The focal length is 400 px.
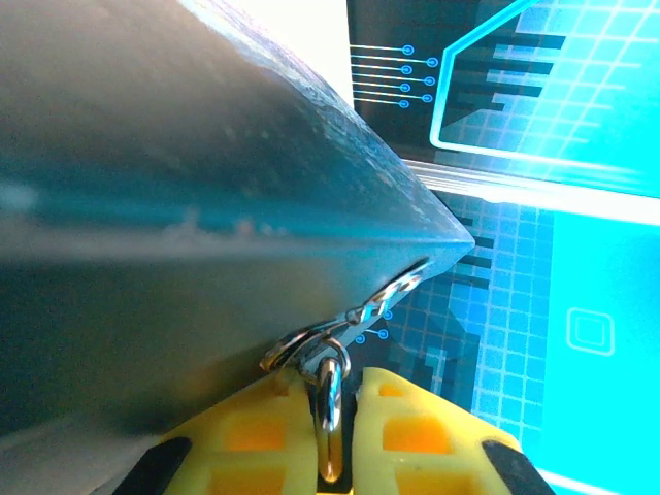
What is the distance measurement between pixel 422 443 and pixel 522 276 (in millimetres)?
762

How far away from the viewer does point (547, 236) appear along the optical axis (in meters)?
0.776

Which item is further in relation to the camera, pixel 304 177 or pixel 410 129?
pixel 410 129

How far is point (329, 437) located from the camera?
6.6 cm

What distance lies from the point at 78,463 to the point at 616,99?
0.754 metres

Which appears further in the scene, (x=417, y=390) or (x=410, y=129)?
(x=410, y=129)

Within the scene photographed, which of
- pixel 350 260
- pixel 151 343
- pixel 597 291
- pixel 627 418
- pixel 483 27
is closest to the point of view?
pixel 151 343

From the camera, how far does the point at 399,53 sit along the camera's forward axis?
0.623 meters

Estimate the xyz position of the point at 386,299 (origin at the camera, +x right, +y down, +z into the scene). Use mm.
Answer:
(16, 15, 111)

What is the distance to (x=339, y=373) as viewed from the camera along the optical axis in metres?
0.076

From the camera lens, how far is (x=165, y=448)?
0.195 feet

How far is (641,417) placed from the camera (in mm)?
621

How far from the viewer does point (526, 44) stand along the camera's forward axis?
0.560m

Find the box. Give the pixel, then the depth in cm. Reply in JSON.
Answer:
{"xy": [156, 206], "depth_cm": 4.1}

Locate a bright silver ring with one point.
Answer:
[328, 423]

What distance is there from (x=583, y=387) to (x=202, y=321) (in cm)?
76.8

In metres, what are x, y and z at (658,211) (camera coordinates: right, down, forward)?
(0.618, -0.066, 0.747)

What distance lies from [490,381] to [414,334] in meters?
0.146

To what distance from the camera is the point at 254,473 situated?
5.7cm
